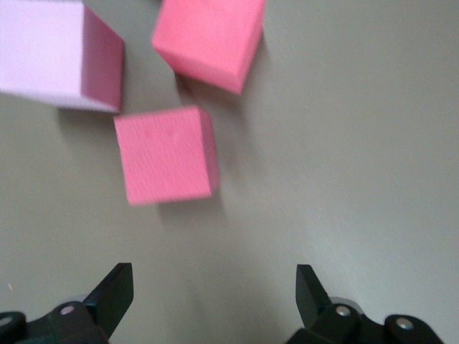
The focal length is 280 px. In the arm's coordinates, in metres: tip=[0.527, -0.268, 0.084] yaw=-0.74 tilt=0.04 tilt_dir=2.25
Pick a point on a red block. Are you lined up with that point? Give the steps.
Red block: pixel (167, 154)
Going straight down, the gripper lands at: (224, 234)
Gap right in the image ≈ -0.034 m
Gap up in the image ≈ 0.074 m
Image right, in the arm's axes = (cos(yaw), sin(yaw)) = (cos(-0.74), sin(-0.74)) = (0.738, -0.674)
Image up, in the arm's axes = (-sin(yaw), cos(yaw)) = (0.674, 0.738)
Move = gap right * image right + gap up * image up = -0.034 * (0.738, -0.674) + 0.074 * (0.674, 0.738) = (0.025, 0.078) m
Target = tip + move = (0.527, -0.268) + (0.025, 0.078) = (0.552, -0.190) m
Length of the move = sqrt(0.025^2 + 0.078^2) = 0.082 m
Lined up (within 0.02 m)? 0.082 >= 0.02, so no
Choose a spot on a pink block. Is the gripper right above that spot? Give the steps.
Pink block: pixel (54, 53)
Going straight down, the gripper lands at: (224, 234)
Gap right in the image ≈ -0.108 m
Gap up in the image ≈ 0.144 m
Image right, in the arm's axes = (cos(yaw), sin(yaw)) = (cos(-0.74), sin(-0.74)) = (0.738, -0.674)
Image up, in the arm's axes = (-sin(yaw), cos(yaw)) = (0.674, 0.738)
Move = gap right * image right + gap up * image up = -0.108 * (0.738, -0.674) + 0.144 * (0.674, 0.738) = (0.017, 0.179) m
Target = tip + move = (0.527, -0.268) + (0.017, 0.179) = (0.544, -0.089) m
Length of the move = sqrt(0.017^2 + 0.179^2) = 0.180 m
Lined up (within 0.02 m)? 0.180 >= 0.02, so no
